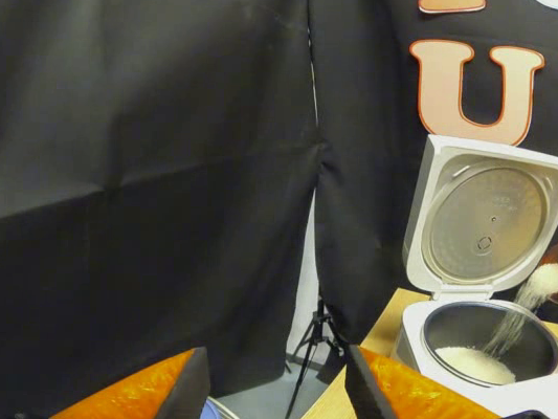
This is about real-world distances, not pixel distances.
Question: If I drew a straight line from the point at x=306, y=289 to the point at x=440, y=397, how long would it be? Answer in a sentence.
Answer: My estimate is 114.1cm.

Question: Find the distance between the point at x=197, y=96 and the camera. Tell me briefly.
Answer: Approximately 58.1cm.

Question: What's the spatial distance between the point at x=27, y=362 and the point at x=489, y=140? Answer in a sentence.
Answer: It comes to 105.9cm.

Question: Find the depth of the point at x=489, y=140. Tell me briefly.
Answer: Roughly 68.8cm.

Question: Estimate the depth separation of the point at x=179, y=14 relative to the point at x=27, y=362. Tell me briefly.
Answer: Approximately 15.5cm.

Question: Which is nearest the camera out of the point at x=440, y=397 and the point at x=306, y=289? Answer in a sentence.
Answer: The point at x=440, y=397 is closer to the camera.

